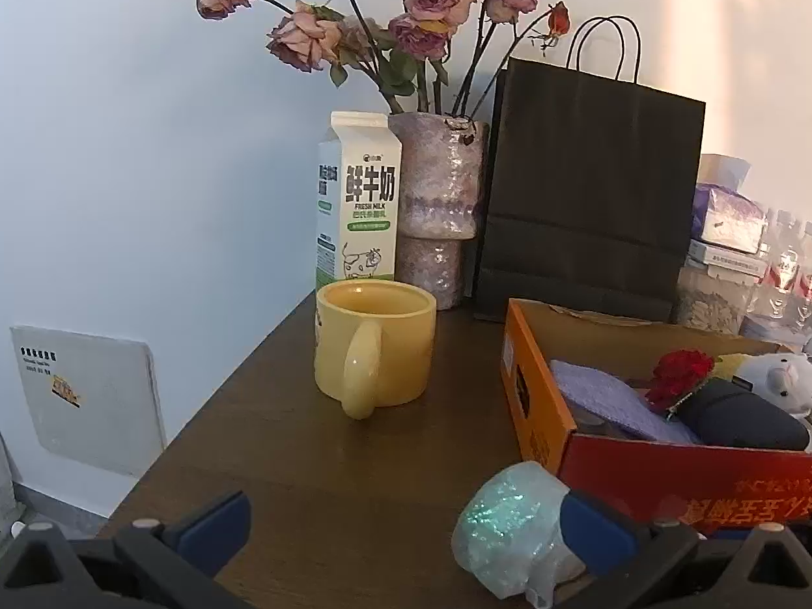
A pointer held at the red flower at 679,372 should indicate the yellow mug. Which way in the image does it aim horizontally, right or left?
left
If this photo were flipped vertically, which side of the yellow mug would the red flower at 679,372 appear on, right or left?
right
